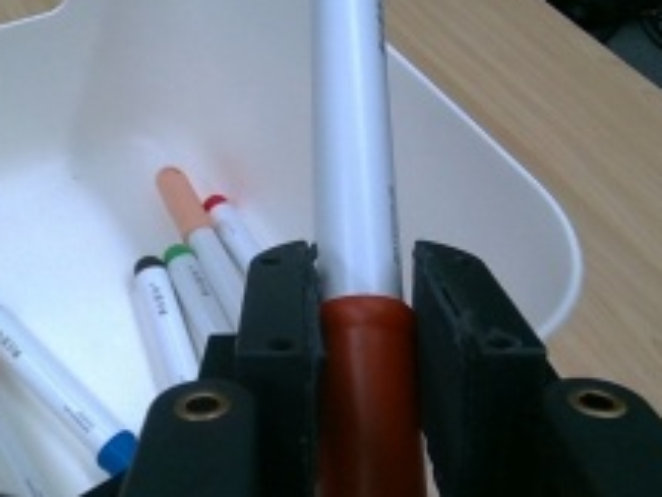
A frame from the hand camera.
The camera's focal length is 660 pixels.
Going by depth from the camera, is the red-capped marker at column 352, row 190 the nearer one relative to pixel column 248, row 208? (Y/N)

Y

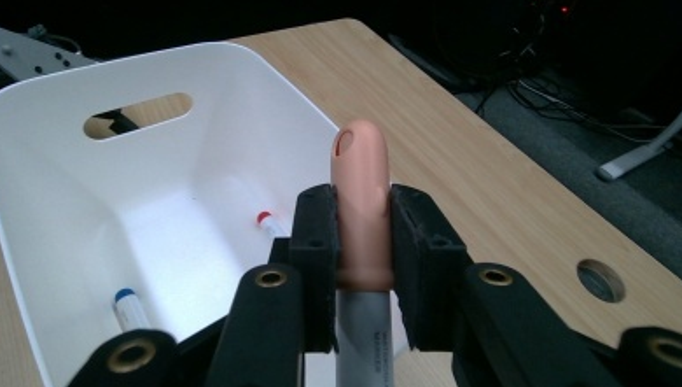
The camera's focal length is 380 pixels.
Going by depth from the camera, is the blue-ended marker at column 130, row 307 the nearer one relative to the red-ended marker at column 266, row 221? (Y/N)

Y

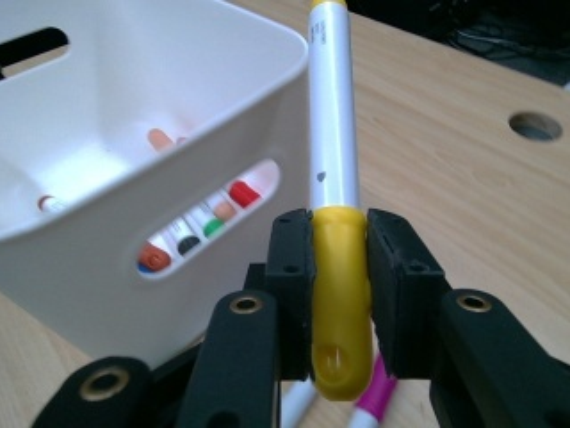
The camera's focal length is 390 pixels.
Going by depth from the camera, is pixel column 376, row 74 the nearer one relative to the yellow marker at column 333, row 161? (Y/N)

N

